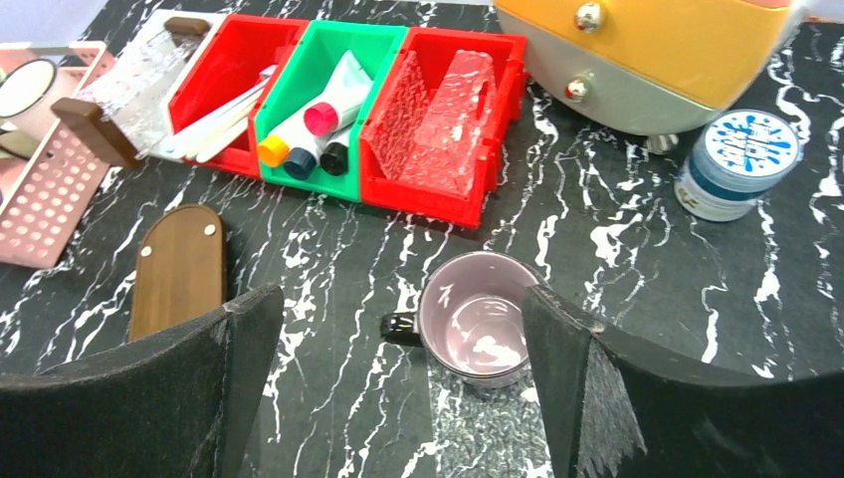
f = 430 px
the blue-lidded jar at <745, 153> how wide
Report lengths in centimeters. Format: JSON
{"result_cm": 6.3}
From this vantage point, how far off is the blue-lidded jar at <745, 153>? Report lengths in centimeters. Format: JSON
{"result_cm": 31.8}
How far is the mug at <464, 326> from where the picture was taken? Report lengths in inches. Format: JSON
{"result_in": 14.9}
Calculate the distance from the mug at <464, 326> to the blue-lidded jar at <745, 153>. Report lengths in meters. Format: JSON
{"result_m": 0.254}
